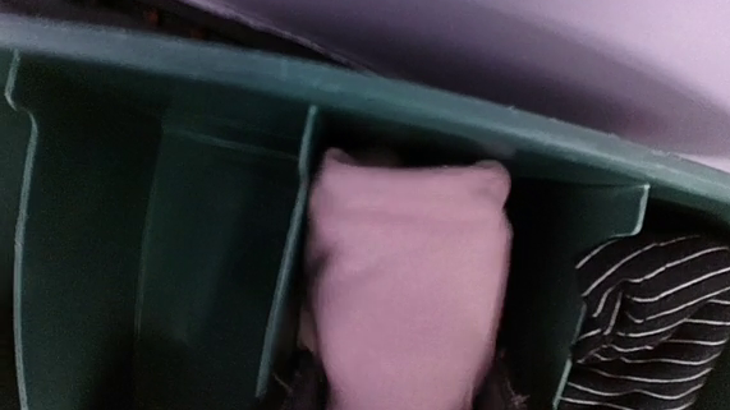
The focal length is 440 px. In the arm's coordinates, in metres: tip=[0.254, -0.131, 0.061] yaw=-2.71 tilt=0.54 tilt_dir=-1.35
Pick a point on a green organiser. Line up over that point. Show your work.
Green organiser: pixel (157, 160)
Where the gripper would land: (399, 389)
Gap right in the picture ~ -0.076 m
Gap up in the picture ~ 0.058 m
Picture right, in the arm's axes = (cos(yaw), sin(yaw)) = (cos(-2.71), sin(-2.71)) = (-0.908, -0.418)
Picture up, in the arm's axes = (-sin(yaw), cos(yaw)) = (0.418, -0.908)
Move = gap right * picture right + gap up * picture up = -0.076 * (-0.908, -0.418) + 0.058 * (0.418, -0.908) = (0.093, -0.021) m
New position = tip + move = (0.254, -0.131) + (0.093, -0.021) = (0.347, -0.152) m
Length of the move = sqrt(0.093**2 + (-0.021)**2) = 0.095 m
Lined up before the move (within 0.02 m)? 0.095 >= 0.02, so no
